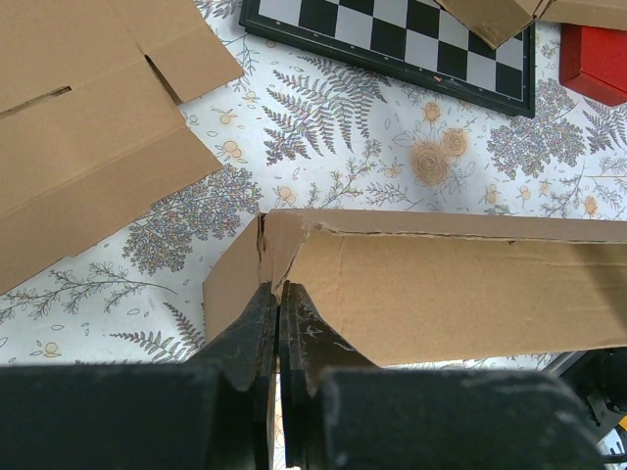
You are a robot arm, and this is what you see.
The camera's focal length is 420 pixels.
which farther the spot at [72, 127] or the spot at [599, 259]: the spot at [72, 127]
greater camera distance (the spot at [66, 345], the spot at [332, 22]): the spot at [332, 22]
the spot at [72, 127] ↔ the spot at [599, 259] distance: 34 cm
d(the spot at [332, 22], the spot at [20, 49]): 25 cm
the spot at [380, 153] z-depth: 40 cm
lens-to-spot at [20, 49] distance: 29 cm
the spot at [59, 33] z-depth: 31 cm
